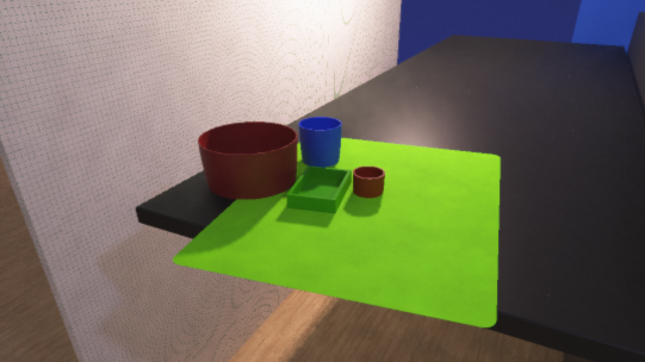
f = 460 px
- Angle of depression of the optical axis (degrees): 25 degrees
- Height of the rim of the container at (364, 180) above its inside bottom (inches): 1.0 inches
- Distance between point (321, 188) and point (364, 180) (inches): 3.0 inches
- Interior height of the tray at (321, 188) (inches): 0.7 inches
